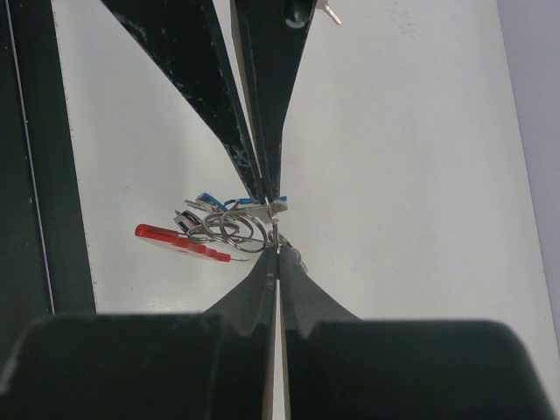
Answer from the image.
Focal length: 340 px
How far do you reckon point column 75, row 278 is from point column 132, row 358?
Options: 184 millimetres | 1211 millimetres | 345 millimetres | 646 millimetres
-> 345 millimetres
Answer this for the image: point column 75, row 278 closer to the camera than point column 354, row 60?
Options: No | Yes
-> Yes
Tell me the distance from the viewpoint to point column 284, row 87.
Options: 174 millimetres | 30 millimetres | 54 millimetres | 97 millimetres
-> 97 millimetres
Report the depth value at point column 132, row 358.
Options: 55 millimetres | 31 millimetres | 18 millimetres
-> 31 millimetres
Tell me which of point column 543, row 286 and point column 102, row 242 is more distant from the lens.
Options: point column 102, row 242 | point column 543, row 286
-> point column 543, row 286
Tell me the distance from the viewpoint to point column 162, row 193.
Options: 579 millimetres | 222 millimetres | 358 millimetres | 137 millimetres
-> 358 millimetres
